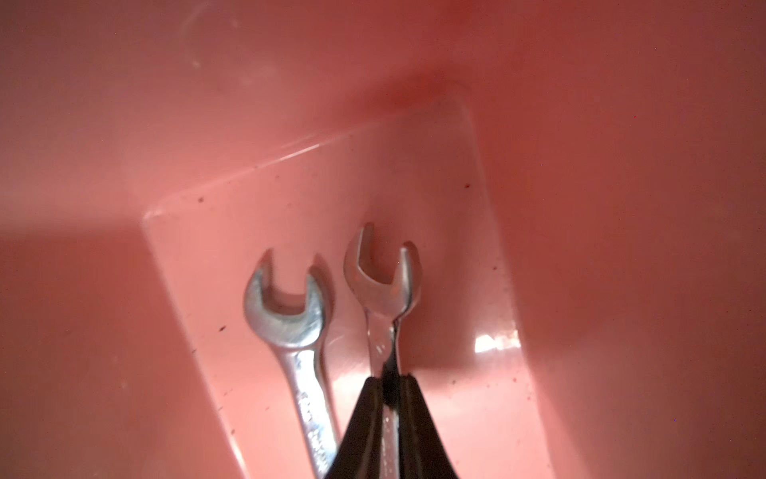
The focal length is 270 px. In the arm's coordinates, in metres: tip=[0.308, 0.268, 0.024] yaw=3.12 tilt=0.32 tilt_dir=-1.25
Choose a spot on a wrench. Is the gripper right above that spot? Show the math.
Wrench: at (291, 333)
Where the gripper would land: (385, 391)
Error right in the image ≈ -0.037 m
Error up in the image ≈ 0.015 m
Image right, in the arm's axes = (cos(yaw), sin(yaw)) = (cos(3.12), sin(3.12)) = (-1.000, 0.022)
Image up, in the arm's axes = (-sin(yaw), cos(yaw)) = (-0.022, -1.000)
Move = error right * image right + error up * image up = -0.037 * (-1.000, 0.022) + 0.015 * (-0.022, -1.000) = (0.037, -0.016) m
New position = tip + move = (0.308, 0.268) + (0.037, -0.016) = (0.345, 0.252) m
Length of the move = sqrt(0.037^2 + (-0.016)^2) = 0.040 m
Lined up (within 0.02 m)? 0.040 >= 0.02, so no
